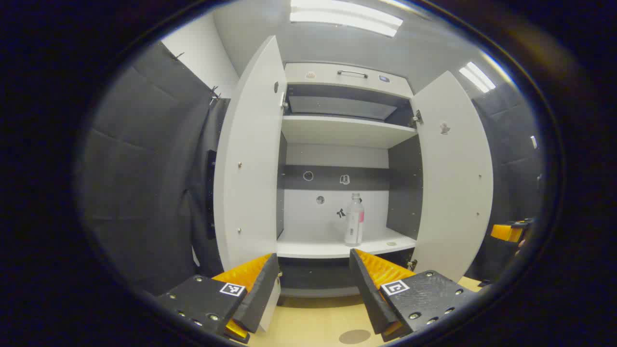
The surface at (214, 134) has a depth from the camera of 93cm.
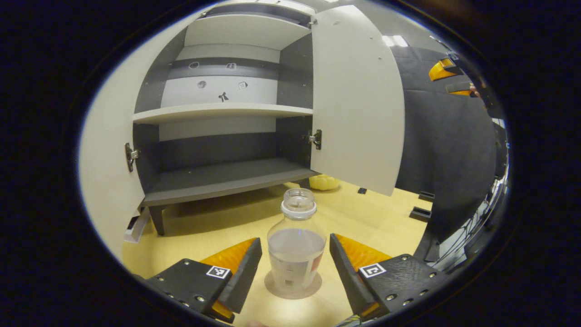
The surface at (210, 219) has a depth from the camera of 40cm.
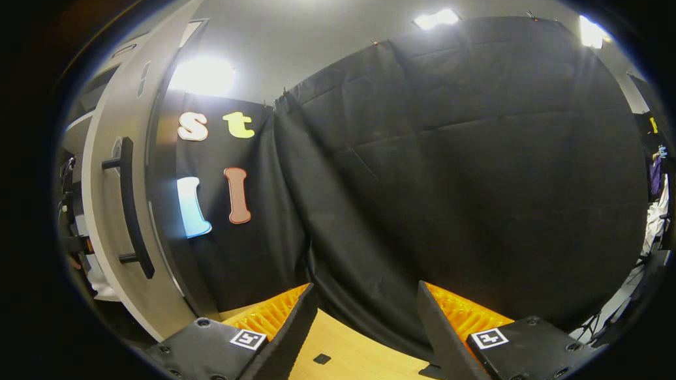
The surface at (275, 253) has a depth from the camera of 113cm.
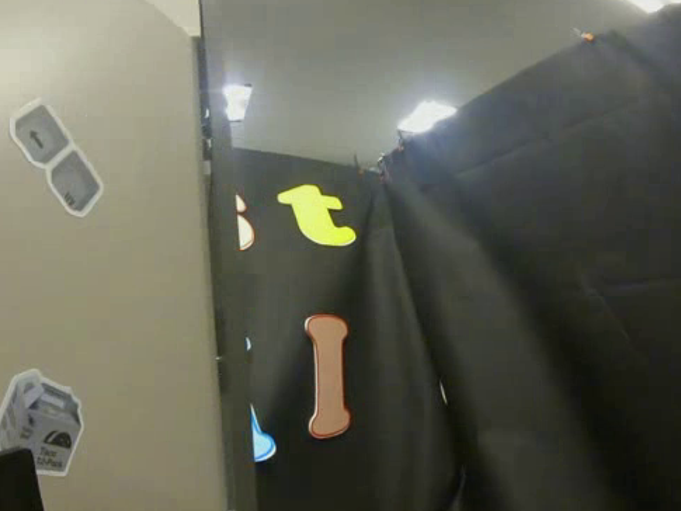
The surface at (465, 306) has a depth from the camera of 118cm.
